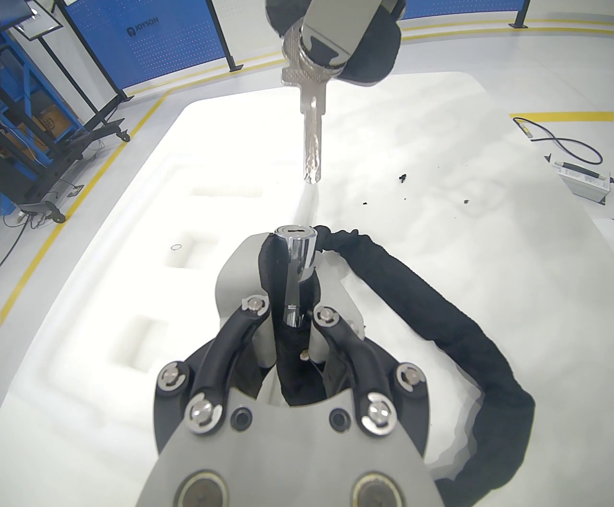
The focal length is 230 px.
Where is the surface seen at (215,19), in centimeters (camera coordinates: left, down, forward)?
(79.8, -242.7, 216.8)

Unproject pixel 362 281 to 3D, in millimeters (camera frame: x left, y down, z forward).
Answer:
(-63, 22, 211)

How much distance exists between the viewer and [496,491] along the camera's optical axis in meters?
0.118

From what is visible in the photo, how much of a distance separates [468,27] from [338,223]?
3446 millimetres

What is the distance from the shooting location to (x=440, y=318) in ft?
0.550

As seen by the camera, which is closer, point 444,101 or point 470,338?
point 470,338

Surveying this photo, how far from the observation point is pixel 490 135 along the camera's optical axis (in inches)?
11.95

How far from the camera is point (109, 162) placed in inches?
73.94

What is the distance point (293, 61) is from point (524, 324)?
0.238 metres

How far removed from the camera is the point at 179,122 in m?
0.470

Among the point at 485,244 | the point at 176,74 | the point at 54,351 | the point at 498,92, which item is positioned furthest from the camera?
the point at 176,74

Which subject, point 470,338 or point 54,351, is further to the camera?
point 54,351

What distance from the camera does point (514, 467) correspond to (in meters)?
0.116

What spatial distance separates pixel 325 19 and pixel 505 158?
1.087 feet

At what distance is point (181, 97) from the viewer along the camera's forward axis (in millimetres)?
2417

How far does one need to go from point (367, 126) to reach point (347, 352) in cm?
38.3

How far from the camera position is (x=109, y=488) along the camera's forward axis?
0.130 m

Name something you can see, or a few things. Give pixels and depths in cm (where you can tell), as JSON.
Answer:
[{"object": "lock", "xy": [298, 247], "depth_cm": 10.1}, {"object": "black fabric-sleeved cable", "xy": [432, 311]}, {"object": "key", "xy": [313, 144], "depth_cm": 8.9}]
